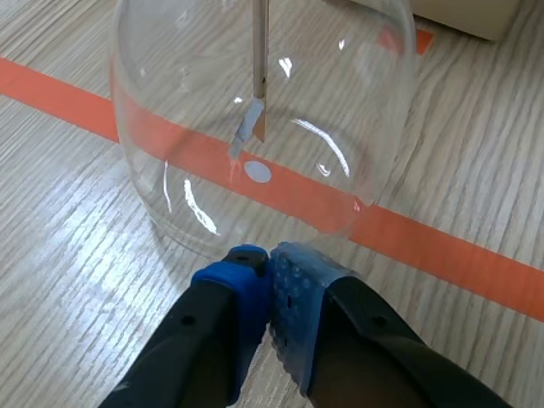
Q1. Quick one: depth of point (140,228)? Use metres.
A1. 0.190 m

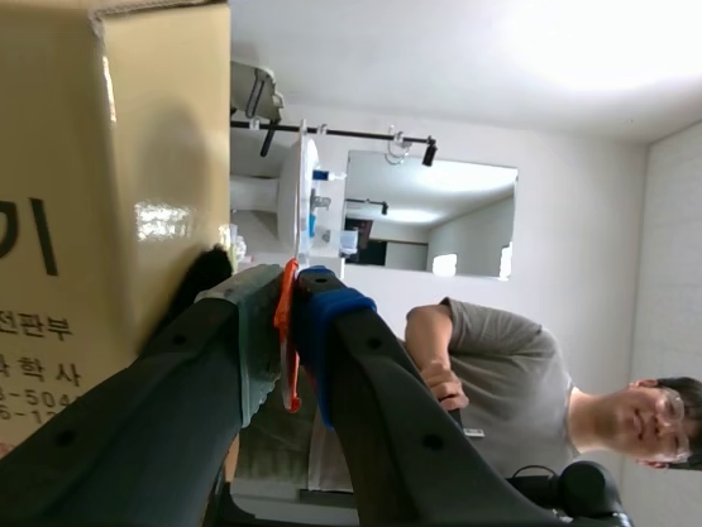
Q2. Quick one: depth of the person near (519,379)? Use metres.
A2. 0.999 m

